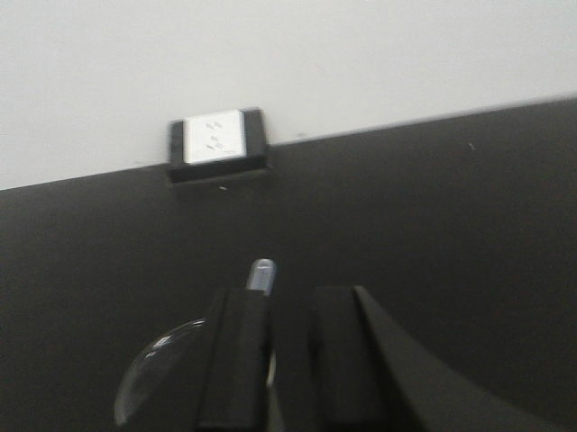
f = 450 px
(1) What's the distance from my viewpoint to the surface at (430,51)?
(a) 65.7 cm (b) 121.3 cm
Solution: a
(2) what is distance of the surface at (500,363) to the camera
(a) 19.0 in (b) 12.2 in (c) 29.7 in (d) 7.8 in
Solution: b
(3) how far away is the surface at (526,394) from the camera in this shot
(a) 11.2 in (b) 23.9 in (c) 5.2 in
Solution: a
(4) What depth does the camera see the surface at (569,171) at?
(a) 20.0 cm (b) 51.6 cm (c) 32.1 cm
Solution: b
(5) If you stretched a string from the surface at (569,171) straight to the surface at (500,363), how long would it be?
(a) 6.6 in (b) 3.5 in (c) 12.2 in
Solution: c
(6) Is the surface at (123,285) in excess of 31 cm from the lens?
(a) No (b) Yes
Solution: b
